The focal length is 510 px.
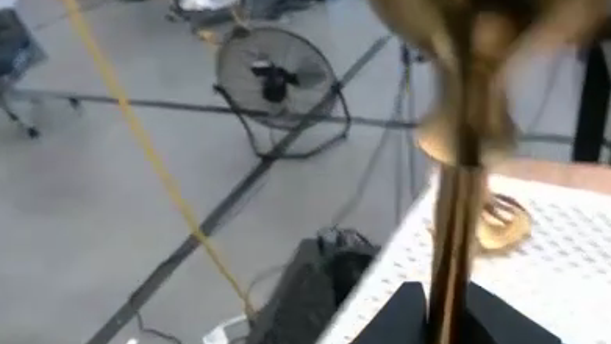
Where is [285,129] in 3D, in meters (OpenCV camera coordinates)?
(-0.087, -0.202, 2.504)

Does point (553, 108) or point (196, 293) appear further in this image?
point (553, 108)

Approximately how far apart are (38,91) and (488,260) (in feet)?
12.32

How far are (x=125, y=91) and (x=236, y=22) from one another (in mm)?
1147

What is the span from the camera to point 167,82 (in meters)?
3.42

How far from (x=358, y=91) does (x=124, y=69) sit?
1.75 meters

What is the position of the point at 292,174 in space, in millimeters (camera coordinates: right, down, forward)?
(-47, 14, 2283)

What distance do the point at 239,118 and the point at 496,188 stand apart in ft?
8.16

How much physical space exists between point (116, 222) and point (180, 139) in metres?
0.67

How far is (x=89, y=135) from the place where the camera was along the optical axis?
2.96 m

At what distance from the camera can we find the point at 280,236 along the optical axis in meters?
1.94

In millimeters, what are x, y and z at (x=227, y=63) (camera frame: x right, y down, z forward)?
(-332, -474, 2354)

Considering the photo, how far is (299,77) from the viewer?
231.5 centimetres

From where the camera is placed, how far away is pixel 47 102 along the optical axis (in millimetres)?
3453

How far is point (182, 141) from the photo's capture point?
272.1cm

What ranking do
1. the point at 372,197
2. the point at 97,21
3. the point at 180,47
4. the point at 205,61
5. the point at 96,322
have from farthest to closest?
the point at 97,21 > the point at 180,47 > the point at 205,61 > the point at 372,197 > the point at 96,322

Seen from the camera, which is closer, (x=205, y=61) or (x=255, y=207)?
(x=255, y=207)

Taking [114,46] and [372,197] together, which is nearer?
[372,197]

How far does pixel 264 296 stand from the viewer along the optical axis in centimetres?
169.2

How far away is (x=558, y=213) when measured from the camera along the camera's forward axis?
0.32 m

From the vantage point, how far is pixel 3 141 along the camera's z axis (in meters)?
3.08

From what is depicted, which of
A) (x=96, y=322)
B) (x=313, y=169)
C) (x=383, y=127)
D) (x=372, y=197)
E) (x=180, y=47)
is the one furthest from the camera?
(x=180, y=47)

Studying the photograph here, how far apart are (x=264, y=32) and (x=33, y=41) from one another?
1597mm
